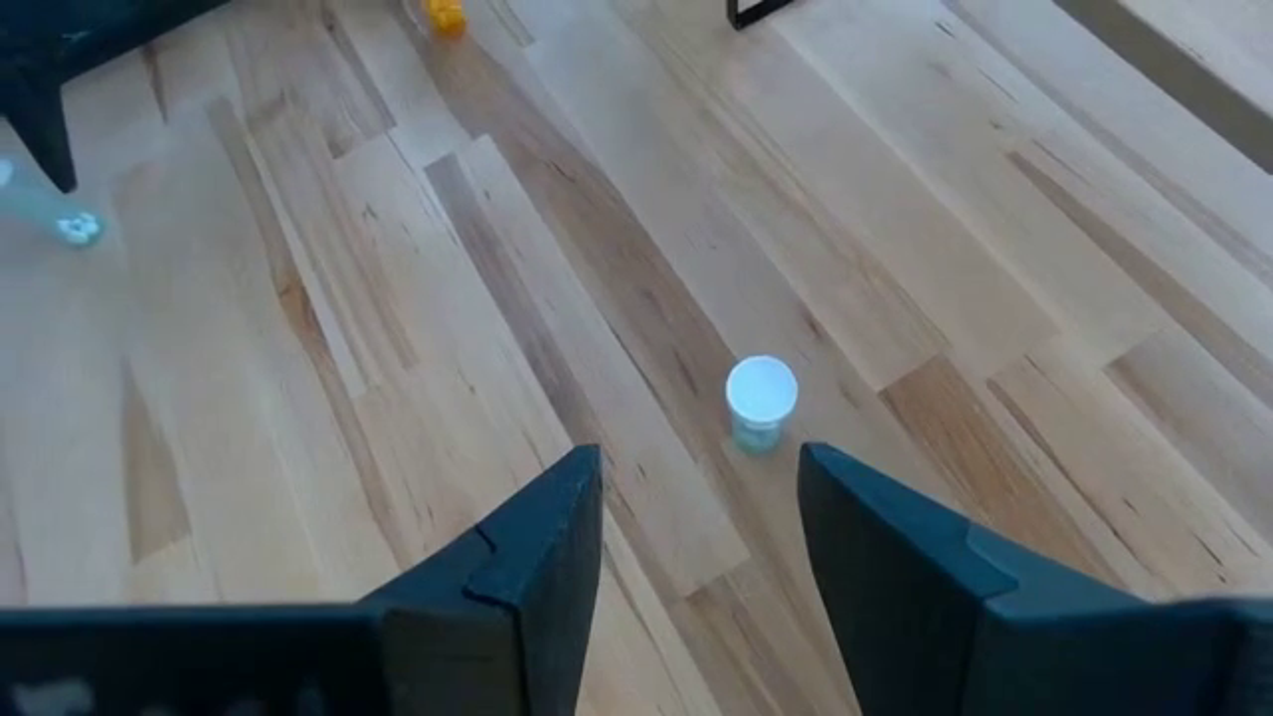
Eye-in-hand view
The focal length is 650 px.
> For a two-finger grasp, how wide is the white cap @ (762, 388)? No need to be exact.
Around 26 millimeters
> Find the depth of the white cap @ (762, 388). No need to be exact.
Around 243 millimeters
